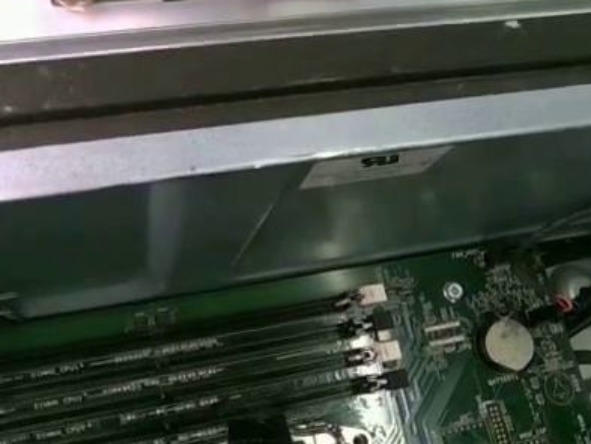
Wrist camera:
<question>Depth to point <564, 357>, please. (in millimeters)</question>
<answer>251 mm</answer>
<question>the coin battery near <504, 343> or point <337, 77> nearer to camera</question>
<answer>Point <337, 77></answer>
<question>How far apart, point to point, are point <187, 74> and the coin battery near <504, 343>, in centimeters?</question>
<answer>19.7 cm</answer>
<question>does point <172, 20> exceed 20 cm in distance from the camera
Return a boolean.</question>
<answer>True</answer>
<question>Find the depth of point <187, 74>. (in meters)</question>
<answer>0.079 m</answer>
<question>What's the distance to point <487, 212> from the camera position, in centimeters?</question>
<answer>20.1 cm</answer>
